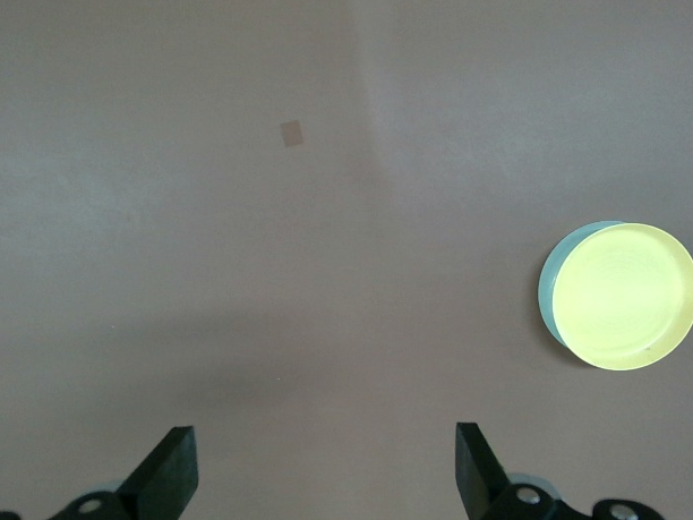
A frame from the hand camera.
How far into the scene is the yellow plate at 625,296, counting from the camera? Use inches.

21

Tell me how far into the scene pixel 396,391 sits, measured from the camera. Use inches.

23

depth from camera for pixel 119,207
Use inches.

22

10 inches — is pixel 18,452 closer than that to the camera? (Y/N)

N

